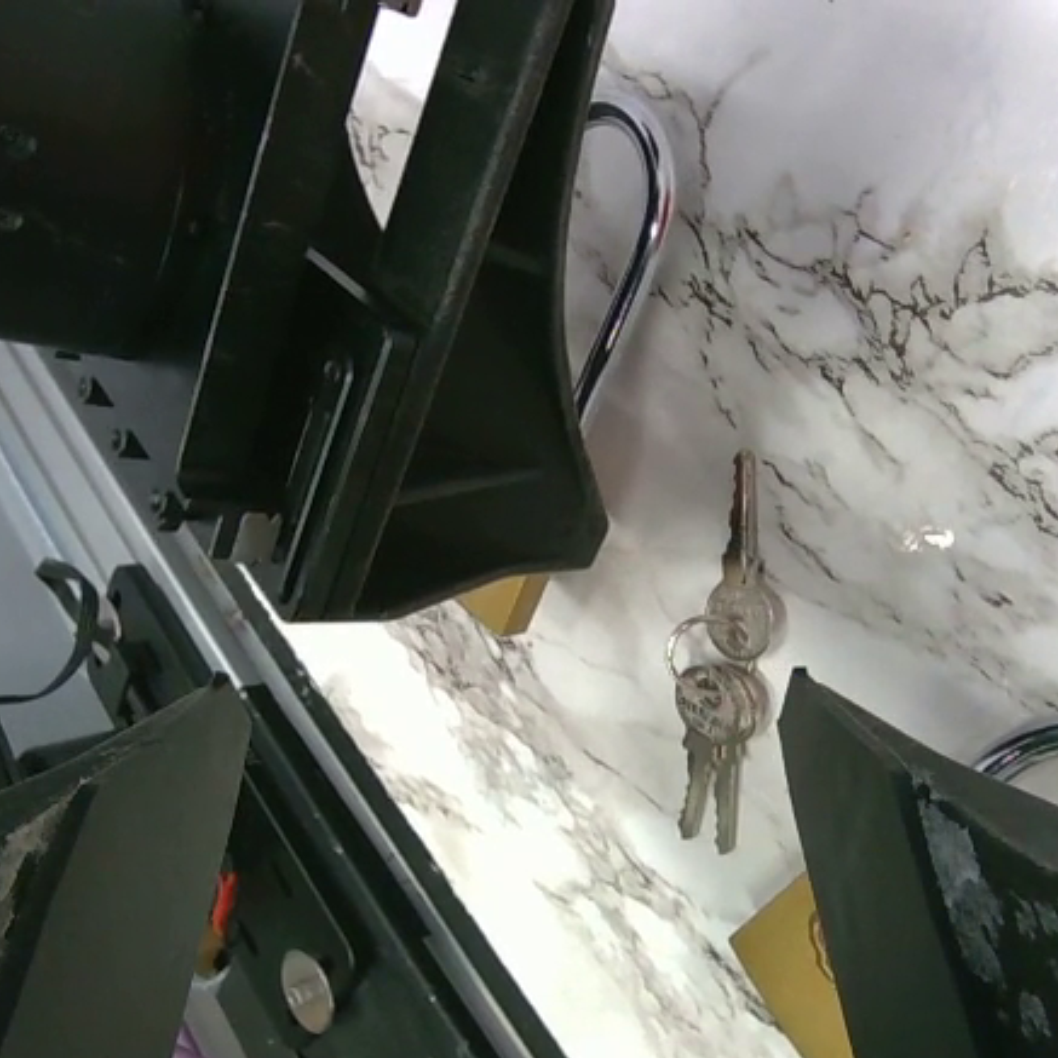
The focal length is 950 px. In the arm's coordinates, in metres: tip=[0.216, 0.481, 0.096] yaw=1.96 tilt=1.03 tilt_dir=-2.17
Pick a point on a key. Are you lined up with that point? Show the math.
Key: at (744, 606)
Where the gripper would land if lowered vertically: (758, 655)
Error right in the picture ~ -0.003 m
Error up in the picture ~ 0.010 m
Picture right, in the arm's axes = (cos(yaw), sin(yaw)) = (cos(1.96), sin(1.96)) = (-0.379, 0.925)
Picture up, in the arm's axes = (-sin(yaw), cos(yaw)) = (-0.925, -0.379)
Move = error right * picture right + error up * picture up = -0.003 * (-0.379, 0.925) + 0.010 * (-0.925, -0.379) = (-0.008, -0.007) m
Goal = tip + move = (0.216, 0.481) + (-0.008, -0.007) = (0.208, 0.474) m
Distance to move = sqrt((-0.008)**2 + (-0.007)**2) = 0.011 m
Lined up (within 0.02 m)? 0.011 < 0.02, so yes
